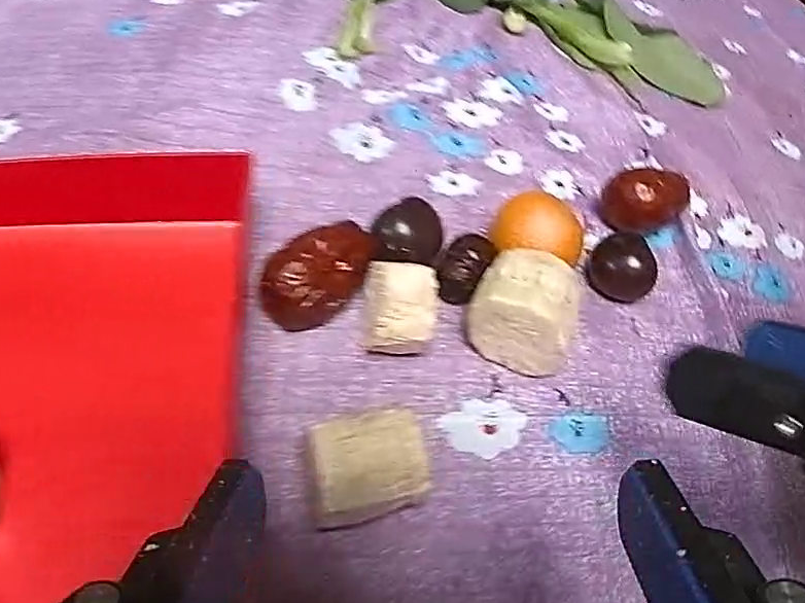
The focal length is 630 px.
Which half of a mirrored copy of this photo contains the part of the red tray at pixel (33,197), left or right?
right
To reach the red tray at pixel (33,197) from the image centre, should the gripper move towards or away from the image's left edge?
towards
